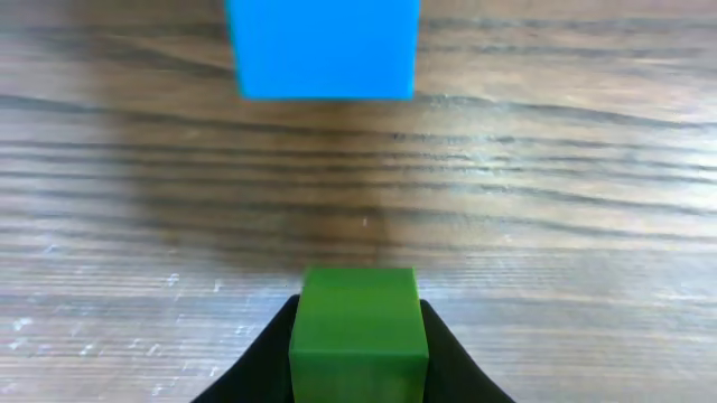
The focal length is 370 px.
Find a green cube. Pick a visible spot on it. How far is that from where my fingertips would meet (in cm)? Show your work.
Where the fingertips would meet: pixel (360, 314), depth ~ 9.8 cm
Green cube: pixel (360, 346), depth ~ 7.0 cm
Ahead = object depth - fingertip depth = 7.0 - 9.8 = -2.8 cm
Right of the fingertips ~ 0.0 cm
Down from the fingertips ~ -0.2 cm
Total distance = sqrt(ahead**2 + right**2 + down**2) = sqrt((-2.8)**2 + 0.0**2 + (-0.2)**2) = 2.8 cm
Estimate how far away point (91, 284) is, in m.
0.11
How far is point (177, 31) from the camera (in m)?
0.07
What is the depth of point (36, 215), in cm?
9.5
